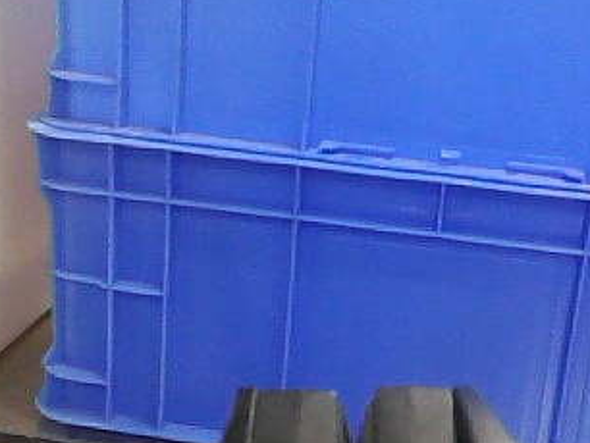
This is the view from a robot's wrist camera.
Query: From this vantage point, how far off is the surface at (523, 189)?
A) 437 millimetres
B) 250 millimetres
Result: A
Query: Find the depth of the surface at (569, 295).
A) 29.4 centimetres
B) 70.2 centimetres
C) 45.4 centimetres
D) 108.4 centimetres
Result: C
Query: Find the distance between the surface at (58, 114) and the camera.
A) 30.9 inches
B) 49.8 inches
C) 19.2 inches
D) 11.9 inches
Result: C
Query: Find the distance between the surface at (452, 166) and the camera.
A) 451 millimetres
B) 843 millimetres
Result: A
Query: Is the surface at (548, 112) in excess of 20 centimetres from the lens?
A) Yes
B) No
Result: A
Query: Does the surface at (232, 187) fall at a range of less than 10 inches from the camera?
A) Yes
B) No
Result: B
